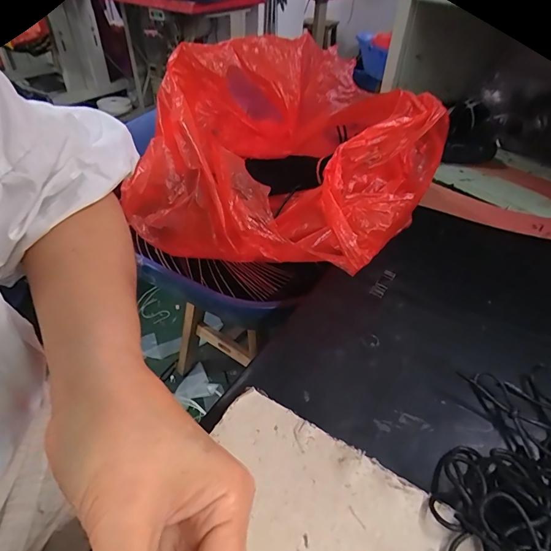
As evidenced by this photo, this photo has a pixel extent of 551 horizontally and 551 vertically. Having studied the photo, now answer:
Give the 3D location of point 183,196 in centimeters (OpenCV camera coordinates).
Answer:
(-10.2, -8.8, 41.9)

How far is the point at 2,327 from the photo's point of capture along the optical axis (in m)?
0.233

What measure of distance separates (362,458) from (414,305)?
180 millimetres

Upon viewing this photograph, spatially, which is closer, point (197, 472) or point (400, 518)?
point (197, 472)

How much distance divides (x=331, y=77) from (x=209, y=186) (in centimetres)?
18.1

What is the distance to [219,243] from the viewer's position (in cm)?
37.1

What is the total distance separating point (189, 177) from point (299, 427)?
0.286 meters

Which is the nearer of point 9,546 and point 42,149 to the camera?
point 42,149

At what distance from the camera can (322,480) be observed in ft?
0.691

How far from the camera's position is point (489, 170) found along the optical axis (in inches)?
22.56

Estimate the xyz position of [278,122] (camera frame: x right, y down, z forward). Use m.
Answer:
(0.004, -0.202, 0.502)

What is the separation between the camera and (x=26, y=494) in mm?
287

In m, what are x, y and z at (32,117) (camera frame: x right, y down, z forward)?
(-0.156, -0.102, 0.244)

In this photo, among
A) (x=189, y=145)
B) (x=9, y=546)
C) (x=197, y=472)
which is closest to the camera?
(x=197, y=472)

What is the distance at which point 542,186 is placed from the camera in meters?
0.554

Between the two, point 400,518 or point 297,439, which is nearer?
point 400,518

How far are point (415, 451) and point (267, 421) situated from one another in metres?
0.104

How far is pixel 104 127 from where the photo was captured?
31.9 cm

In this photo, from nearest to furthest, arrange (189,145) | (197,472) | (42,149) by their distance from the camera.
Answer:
(197,472) < (42,149) < (189,145)

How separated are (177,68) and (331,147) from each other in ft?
0.656

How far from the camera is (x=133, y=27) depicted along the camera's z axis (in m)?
2.340

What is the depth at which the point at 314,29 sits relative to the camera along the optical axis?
236.5cm

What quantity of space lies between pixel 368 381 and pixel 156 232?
264mm
